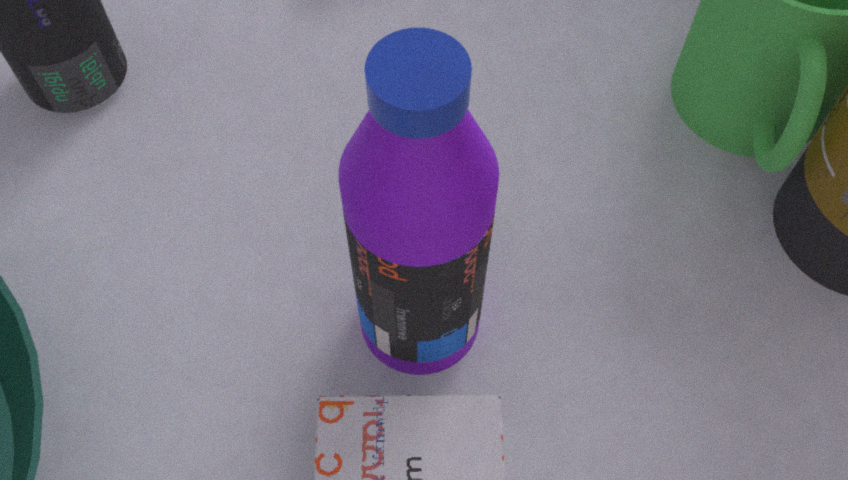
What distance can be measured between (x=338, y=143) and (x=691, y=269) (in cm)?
18.2

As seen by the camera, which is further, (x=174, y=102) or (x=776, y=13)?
(x=174, y=102)

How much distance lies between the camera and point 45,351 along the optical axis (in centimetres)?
38.5

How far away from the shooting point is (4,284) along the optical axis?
0.351 metres

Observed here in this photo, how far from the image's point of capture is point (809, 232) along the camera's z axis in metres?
0.387

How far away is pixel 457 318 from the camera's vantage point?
1.110ft

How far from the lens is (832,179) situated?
1.182 ft

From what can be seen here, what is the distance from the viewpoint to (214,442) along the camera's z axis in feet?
1.198

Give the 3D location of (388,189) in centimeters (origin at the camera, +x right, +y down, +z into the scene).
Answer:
(-1.1, -1.5, 26.6)

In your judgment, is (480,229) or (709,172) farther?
(709,172)

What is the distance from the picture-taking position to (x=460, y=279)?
0.309 meters

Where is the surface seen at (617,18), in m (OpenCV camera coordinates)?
(0.107, -0.122, 0.482)

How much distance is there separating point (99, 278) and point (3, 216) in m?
0.062

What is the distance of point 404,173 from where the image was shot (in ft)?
0.854

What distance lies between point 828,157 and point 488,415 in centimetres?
17.6

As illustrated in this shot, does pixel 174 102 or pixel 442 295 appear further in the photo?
pixel 174 102

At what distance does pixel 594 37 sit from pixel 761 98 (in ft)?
0.353
